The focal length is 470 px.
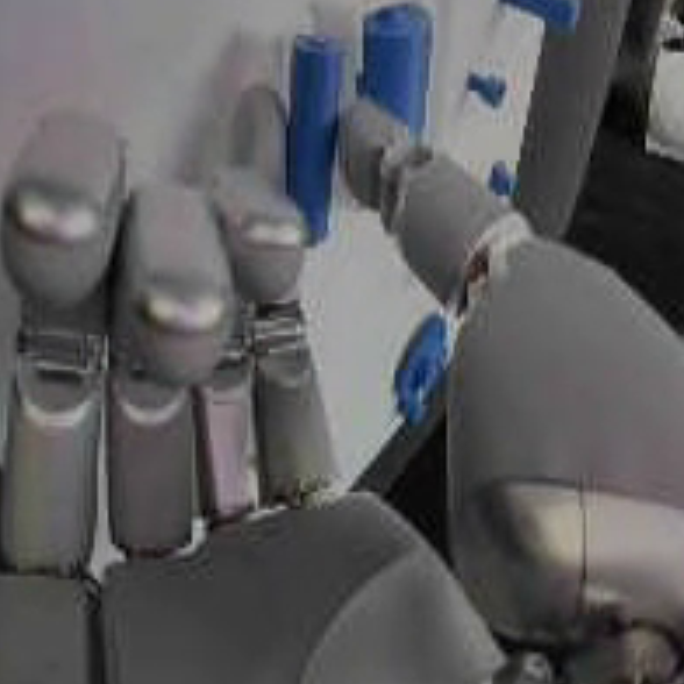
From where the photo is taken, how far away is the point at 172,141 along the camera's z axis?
122 millimetres

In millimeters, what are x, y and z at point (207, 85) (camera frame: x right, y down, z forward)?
(-39, -58, 121)

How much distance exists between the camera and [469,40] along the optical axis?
21.1 cm

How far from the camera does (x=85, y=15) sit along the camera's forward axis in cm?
8.7

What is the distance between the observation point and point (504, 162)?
336 mm

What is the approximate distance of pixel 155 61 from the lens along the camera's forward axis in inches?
4.16

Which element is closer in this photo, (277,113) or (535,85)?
(277,113)

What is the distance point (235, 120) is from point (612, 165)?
1862 mm

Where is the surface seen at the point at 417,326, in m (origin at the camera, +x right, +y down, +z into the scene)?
(0.053, -0.008, 0.331)

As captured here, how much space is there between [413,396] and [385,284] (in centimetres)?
11.4

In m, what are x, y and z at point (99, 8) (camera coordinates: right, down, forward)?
(-0.058, -0.060, 0.088)

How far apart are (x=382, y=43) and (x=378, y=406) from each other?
242 millimetres

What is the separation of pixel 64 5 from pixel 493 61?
0.234 m

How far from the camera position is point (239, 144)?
5.45 inches

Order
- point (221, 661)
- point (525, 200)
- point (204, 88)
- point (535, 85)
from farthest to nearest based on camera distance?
point (525, 200), point (535, 85), point (204, 88), point (221, 661)

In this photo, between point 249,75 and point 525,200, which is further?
point 525,200

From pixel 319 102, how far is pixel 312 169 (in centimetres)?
1.9

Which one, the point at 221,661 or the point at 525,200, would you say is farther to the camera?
the point at 525,200

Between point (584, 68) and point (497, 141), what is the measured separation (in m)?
0.255

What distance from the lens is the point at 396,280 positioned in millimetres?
270

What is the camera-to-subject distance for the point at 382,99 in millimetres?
143

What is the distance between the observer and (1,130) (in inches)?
3.36

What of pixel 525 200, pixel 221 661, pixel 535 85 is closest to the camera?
pixel 221 661
